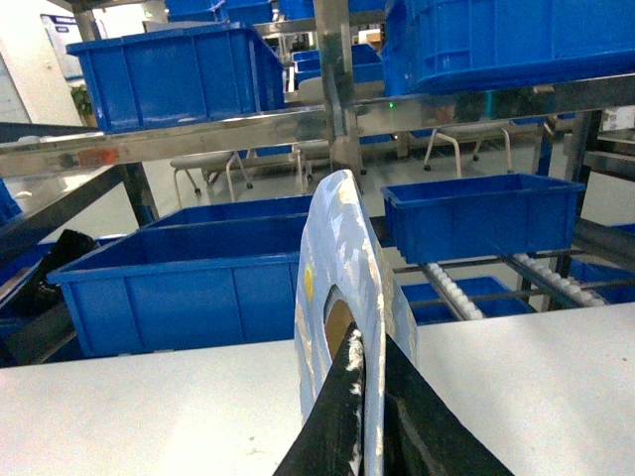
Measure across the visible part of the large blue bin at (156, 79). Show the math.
Physical size ≈ 42.5 cm
Edge pixels: (88, 89), (280, 63)
Size in the image = √((280 - 88)² + (89 - 63)²) = 194 px
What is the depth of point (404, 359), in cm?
8.1
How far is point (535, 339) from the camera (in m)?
0.588
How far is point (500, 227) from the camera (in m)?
1.041
